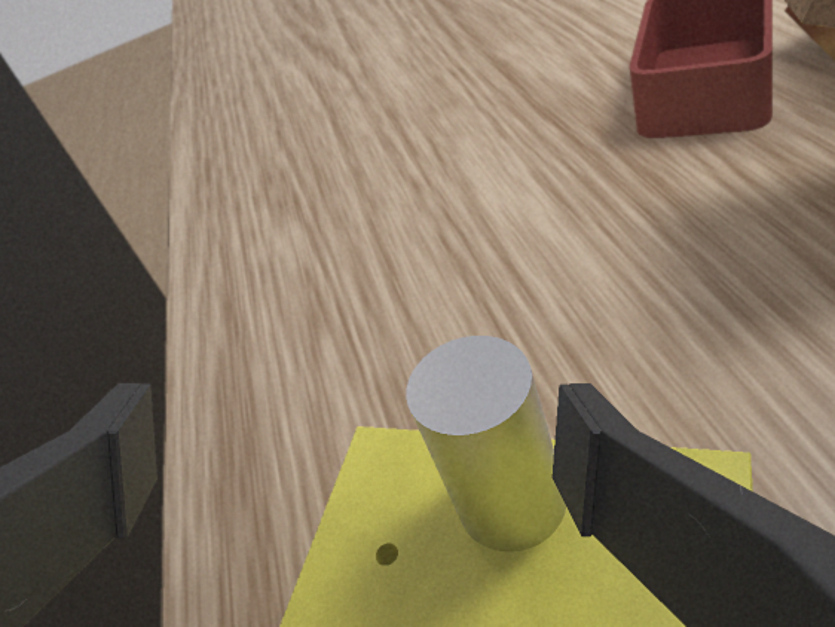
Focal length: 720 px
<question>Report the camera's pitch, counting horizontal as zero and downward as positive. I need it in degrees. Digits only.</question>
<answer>41</answer>
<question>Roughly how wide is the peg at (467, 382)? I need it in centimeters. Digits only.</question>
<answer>3.1</answer>
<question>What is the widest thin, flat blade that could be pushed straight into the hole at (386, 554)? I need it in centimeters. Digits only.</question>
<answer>0.7</answer>
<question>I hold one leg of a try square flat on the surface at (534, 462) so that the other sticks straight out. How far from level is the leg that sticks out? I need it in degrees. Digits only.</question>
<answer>0</answer>
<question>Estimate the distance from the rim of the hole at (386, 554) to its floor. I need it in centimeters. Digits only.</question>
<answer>0.6</answer>
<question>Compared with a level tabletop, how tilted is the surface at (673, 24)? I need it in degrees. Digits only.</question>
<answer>90</answer>
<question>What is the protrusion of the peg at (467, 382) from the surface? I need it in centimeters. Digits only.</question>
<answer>5.3</answer>
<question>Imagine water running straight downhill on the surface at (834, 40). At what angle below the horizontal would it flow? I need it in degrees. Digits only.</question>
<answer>90</answer>
